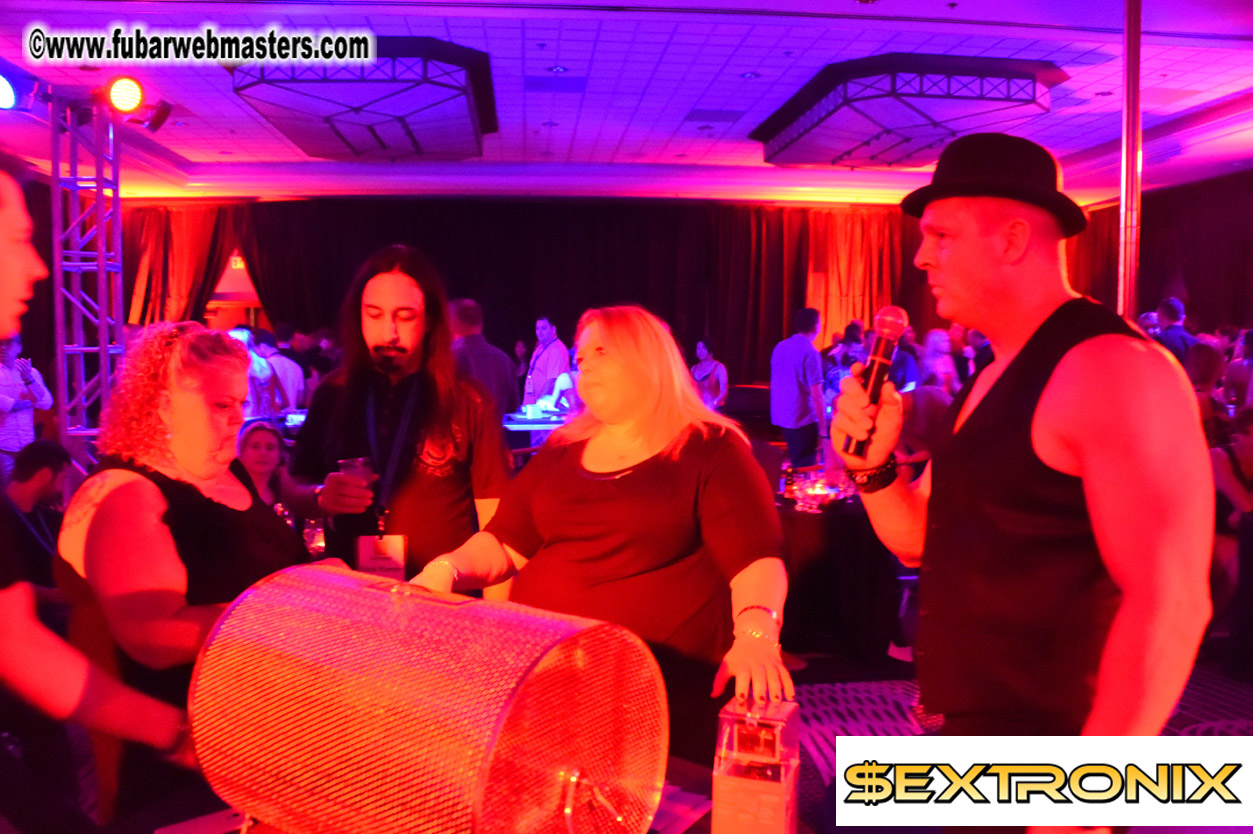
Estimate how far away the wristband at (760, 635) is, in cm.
155.0
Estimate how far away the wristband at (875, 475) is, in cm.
156.0
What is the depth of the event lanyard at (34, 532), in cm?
315.0
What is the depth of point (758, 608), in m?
1.564
